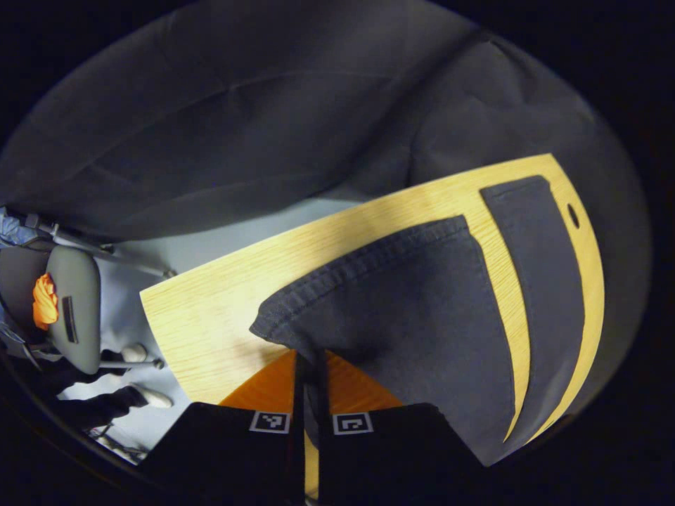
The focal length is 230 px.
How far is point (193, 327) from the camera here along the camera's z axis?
14.4 centimetres

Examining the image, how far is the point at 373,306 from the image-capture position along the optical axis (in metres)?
0.164

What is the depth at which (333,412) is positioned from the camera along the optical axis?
0.070 meters

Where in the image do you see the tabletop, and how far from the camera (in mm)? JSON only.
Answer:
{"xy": [207, 316], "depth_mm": 148}

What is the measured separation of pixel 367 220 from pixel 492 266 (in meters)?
0.152

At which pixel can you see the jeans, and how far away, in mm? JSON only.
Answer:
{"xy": [424, 316], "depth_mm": 167}

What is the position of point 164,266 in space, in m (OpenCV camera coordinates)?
(-0.926, 0.077, 0.954)

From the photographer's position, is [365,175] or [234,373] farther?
[365,175]

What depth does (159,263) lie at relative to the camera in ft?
3.113

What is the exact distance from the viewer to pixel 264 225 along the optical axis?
1049mm

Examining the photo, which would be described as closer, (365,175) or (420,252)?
(420,252)

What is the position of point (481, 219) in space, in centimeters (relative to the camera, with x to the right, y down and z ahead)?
(16.2, -4.2, 21.1)

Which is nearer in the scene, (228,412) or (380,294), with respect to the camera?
(228,412)

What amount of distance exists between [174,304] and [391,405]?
17.5 cm

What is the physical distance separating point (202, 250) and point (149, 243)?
37.9 centimetres

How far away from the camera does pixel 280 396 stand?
0.082 metres

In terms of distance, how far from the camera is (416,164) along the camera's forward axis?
30.69 inches

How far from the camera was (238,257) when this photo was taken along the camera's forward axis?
0.162 meters

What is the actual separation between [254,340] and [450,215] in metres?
0.218
